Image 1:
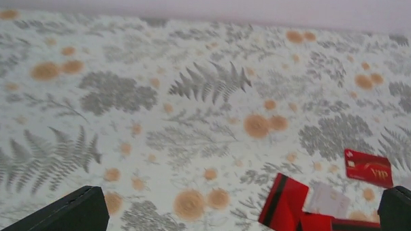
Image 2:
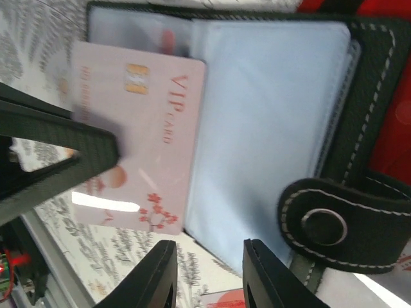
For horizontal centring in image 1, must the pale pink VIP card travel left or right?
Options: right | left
left
